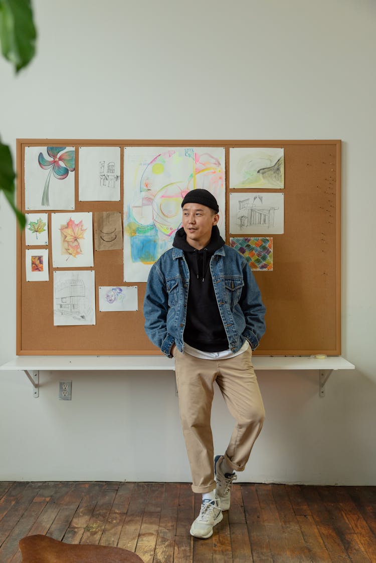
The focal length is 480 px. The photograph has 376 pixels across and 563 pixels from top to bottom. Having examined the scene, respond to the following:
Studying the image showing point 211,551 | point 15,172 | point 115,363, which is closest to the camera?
point 15,172

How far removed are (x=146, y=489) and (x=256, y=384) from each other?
3.14ft

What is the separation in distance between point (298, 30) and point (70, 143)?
1.48m

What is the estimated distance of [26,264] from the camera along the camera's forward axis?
286 centimetres

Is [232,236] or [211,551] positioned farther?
[232,236]

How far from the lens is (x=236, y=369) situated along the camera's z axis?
8.04ft

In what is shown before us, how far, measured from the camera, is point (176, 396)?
2.90 meters

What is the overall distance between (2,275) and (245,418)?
1651 mm

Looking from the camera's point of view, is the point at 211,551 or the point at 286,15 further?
the point at 286,15

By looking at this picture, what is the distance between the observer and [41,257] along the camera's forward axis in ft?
9.35

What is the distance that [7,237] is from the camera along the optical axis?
9.41 ft

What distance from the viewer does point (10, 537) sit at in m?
2.28

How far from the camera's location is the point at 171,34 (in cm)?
280

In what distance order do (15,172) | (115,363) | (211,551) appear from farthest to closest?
(115,363) > (211,551) > (15,172)

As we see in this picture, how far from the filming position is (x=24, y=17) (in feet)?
1.82

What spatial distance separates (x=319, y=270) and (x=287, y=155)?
0.70 m

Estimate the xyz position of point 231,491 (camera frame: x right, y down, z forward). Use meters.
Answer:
(0.25, 1.22, 2.78)

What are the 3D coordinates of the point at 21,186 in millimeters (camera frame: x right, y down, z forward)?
(-980, -562, 2832)

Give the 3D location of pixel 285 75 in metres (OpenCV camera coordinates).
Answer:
(0.57, -1.21, 2.81)

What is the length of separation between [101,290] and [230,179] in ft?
3.27

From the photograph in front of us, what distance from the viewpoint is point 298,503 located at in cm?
264

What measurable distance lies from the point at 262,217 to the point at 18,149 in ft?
4.87

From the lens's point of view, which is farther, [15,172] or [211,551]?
[211,551]
